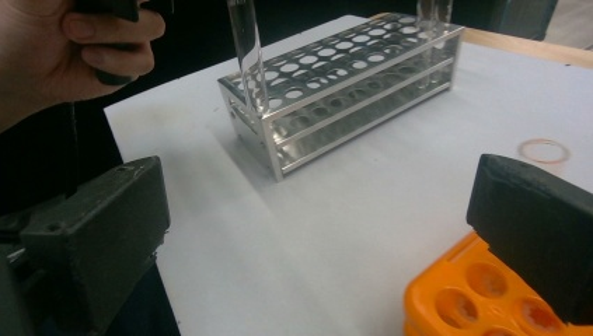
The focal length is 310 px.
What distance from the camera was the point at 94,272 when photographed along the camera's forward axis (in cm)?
5.8

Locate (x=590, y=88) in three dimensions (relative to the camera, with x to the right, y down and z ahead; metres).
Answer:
(0.314, -0.085, 0.325)

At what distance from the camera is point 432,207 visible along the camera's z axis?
242 mm

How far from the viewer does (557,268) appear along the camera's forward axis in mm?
64

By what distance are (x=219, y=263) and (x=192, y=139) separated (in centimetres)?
18.6

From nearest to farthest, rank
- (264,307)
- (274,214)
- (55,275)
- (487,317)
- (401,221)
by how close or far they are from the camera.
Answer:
1. (55,275)
2. (487,317)
3. (264,307)
4. (401,221)
5. (274,214)

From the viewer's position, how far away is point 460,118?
320 mm

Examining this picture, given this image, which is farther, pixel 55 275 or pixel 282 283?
pixel 282 283

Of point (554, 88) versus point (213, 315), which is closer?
point (213, 315)

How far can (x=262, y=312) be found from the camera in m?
0.200

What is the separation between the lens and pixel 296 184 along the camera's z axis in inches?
11.20

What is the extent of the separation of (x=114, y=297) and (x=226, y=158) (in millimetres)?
272

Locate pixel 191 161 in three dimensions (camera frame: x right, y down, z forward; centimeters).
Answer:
(-11.6, -0.7, 33.5)

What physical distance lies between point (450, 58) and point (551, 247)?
32.3 cm

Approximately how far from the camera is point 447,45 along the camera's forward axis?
0.326m

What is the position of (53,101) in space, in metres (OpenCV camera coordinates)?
(-0.190, -0.052, 0.236)

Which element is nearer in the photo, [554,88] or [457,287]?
[457,287]

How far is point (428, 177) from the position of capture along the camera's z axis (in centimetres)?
26.7

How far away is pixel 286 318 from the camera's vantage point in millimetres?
195

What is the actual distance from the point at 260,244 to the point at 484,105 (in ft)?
0.921

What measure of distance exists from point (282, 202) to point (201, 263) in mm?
83

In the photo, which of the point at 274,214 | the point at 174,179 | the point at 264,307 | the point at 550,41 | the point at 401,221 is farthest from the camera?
the point at 550,41

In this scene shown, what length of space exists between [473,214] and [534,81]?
365 millimetres
